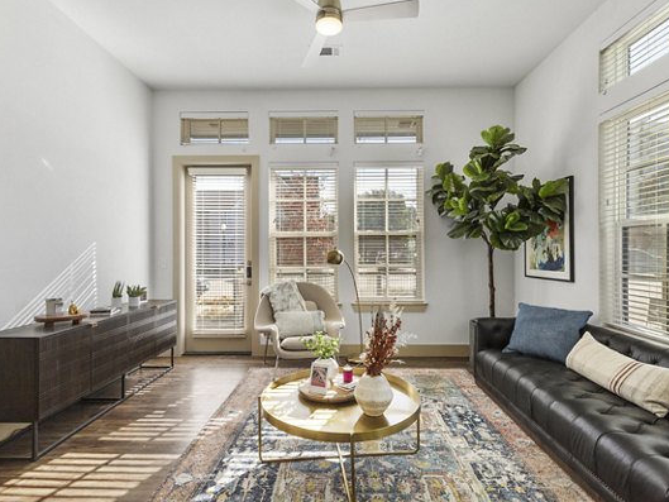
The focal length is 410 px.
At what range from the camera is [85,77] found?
379 centimetres

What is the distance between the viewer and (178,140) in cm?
514

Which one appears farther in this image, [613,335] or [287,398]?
[613,335]

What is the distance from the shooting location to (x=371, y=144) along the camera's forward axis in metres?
5.10

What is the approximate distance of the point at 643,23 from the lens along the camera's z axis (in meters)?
2.98

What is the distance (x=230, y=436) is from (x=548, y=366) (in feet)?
7.84

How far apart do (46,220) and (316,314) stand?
2555 millimetres

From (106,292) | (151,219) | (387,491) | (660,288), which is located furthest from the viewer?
(151,219)

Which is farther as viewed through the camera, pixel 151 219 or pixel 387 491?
pixel 151 219

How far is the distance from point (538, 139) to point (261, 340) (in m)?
3.96

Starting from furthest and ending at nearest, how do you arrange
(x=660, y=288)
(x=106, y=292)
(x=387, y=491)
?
1. (x=106, y=292)
2. (x=660, y=288)
3. (x=387, y=491)

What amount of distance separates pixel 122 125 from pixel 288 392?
3.56 m

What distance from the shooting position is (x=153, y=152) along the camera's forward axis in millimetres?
5152

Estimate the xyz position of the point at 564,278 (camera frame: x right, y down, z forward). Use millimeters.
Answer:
(2202, 266, 3940)

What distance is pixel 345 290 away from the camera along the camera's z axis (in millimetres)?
5092

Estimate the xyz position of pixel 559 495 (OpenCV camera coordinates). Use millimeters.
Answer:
(1180, 1280, 2162)

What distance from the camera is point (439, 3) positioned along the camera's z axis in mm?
3320

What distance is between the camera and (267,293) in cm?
461

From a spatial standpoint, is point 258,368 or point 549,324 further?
point 258,368

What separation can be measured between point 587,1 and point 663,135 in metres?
1.39

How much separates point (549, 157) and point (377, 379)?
3297mm

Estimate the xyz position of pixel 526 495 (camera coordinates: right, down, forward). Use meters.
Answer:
(1.01, 1.28, 2.16)

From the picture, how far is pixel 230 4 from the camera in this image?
333 cm
